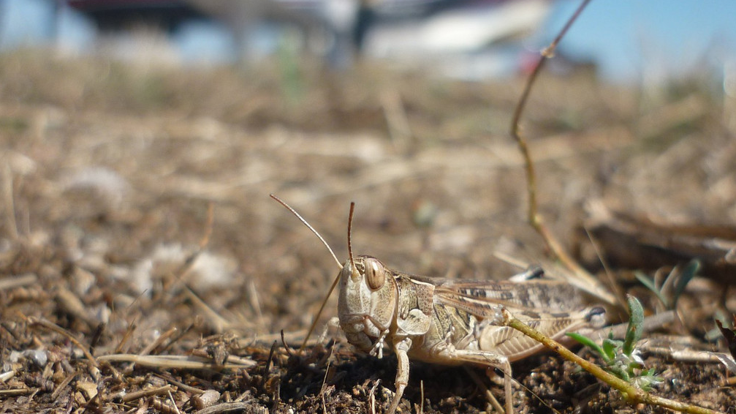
Which one is less deep in the scene, pixel (639, 266) or the dry stem near (692, 409)?
A. pixel (639, 266)
B. the dry stem near (692, 409)
-> B. the dry stem near (692, 409)
Depth estimate for the grasshopper, please.
A. 4.3 centimeters
B. 21.0 centimeters
C. 46.1 centimeters
D. 9.5 centimeters
-> D. 9.5 centimeters
What's the distance between the grasshopper near (447, 319) and the dry stem near (692, 409)?
A. 1.0 centimeters
B. 1.8 centimeters
C. 3.2 centimeters
D. 5.5 centimeters
-> C. 3.2 centimeters
Estimate the camera's range to pixel (531, 409).
A. 9.6 centimeters
B. 16.4 centimeters
-> A. 9.6 centimeters
Find the distance between pixel (372, 277) and the camera.
A. 34.7 centimeters
B. 17.4 centimeters
C. 69.3 centimeters
D. 8.7 centimeters
-> D. 8.7 centimeters
Tell me the distance from the viewpoint to pixel (411, 341).
A. 9.3 centimeters
B. 4.4 centimeters
C. 19.6 centimeters
D. 41.4 centimeters
-> A. 9.3 centimeters
Distance between pixel (531, 409) and pixel (372, 277) please
A. 2.8 centimeters
B. 5.4 centimeters
-> A. 2.8 centimeters
